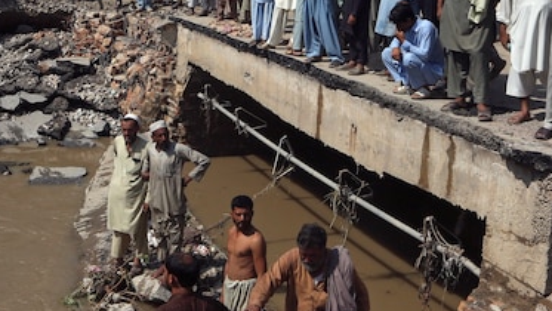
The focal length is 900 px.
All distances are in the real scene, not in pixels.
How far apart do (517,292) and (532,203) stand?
0.70 metres

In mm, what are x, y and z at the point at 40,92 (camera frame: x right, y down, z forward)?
(-4190, -1121, 15776)

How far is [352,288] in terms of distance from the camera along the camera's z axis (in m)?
5.21

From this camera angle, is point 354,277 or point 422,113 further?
point 422,113

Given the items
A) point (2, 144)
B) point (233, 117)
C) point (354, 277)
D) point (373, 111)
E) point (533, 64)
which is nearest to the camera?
point (354, 277)

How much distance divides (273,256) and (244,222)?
3.71m

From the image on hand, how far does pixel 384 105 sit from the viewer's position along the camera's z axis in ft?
27.0

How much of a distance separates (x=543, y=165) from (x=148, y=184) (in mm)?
3412

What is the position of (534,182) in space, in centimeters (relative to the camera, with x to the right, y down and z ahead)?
(181, 20, 643)

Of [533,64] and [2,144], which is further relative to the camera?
[2,144]

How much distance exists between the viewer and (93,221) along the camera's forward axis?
10538mm

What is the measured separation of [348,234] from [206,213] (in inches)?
79.0

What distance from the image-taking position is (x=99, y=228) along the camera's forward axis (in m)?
10.3

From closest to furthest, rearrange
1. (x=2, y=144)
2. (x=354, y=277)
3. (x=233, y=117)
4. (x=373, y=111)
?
(x=354, y=277)
(x=373, y=111)
(x=233, y=117)
(x=2, y=144)

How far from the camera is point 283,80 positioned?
10279mm

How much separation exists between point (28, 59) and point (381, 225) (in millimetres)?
9135

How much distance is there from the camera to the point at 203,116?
46.3 feet

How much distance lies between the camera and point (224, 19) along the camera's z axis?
44.2 ft

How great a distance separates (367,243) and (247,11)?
430 centimetres

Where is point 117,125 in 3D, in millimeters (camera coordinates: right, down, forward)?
(-2697, -516, 15137)

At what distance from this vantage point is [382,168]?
8.33 m

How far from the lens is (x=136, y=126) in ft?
25.7
